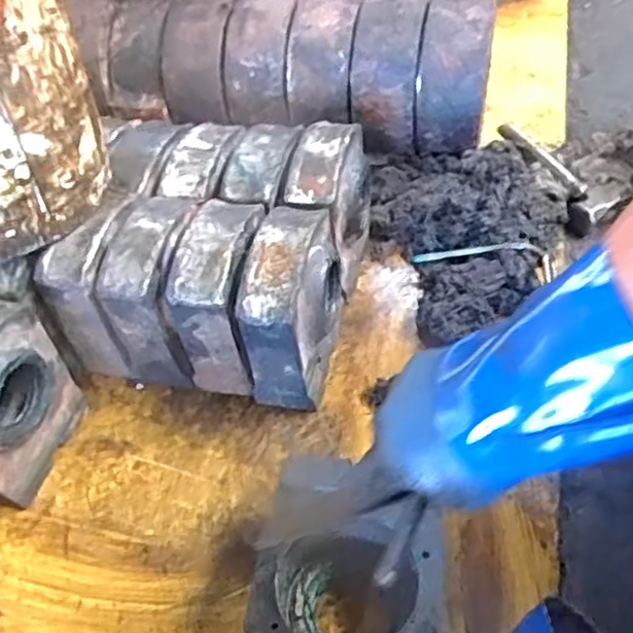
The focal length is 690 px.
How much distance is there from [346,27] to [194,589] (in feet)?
2.458

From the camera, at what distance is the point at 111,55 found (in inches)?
41.49

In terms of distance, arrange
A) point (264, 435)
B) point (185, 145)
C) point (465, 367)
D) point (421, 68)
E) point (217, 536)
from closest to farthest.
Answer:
point (465, 367), point (217, 536), point (264, 435), point (185, 145), point (421, 68)

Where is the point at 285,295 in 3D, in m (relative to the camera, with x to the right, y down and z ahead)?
(-0.030, -0.019, 0.666)

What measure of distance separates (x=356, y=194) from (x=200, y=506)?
39.6 centimetres

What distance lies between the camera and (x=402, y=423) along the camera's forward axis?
0.380 m

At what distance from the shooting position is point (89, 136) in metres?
0.725

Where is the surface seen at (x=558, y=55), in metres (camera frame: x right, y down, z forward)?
(0.475, -0.511, 1.373)

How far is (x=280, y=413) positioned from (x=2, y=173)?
36.8 centimetres

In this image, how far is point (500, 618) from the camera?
0.595 metres

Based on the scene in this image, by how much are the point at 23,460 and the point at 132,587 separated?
0.180 metres

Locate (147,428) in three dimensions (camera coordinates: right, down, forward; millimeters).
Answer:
(-192, 128, 780)

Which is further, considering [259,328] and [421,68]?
[421,68]

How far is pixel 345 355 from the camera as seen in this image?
827 mm

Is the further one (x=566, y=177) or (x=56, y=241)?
(x=566, y=177)

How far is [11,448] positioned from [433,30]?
73.3cm

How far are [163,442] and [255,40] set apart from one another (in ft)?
1.915

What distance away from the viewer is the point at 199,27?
3.305 feet

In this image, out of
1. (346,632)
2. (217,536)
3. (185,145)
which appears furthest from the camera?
(185,145)

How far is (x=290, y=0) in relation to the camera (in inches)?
39.95

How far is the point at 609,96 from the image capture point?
118.5 centimetres

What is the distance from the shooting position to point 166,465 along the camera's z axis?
741 millimetres

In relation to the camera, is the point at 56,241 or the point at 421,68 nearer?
the point at 56,241
